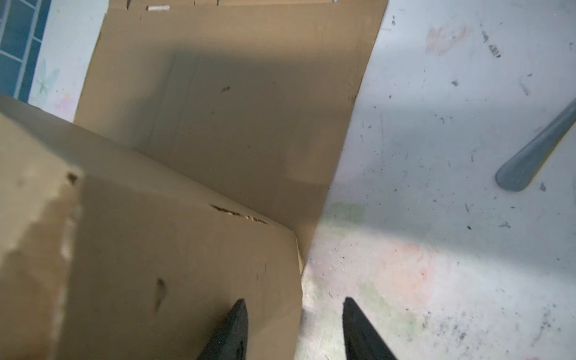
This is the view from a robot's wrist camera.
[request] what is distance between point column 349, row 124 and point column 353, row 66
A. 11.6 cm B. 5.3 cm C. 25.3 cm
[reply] B. 5.3 cm
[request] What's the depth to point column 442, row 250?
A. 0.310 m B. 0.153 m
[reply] B. 0.153 m
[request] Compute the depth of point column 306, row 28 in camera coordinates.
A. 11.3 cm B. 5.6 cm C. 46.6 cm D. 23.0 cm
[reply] D. 23.0 cm
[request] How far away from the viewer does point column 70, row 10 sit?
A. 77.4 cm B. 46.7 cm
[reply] B. 46.7 cm
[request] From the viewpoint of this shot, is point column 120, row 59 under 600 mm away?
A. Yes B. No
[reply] A. Yes
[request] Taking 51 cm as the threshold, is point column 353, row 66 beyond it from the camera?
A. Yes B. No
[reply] B. No
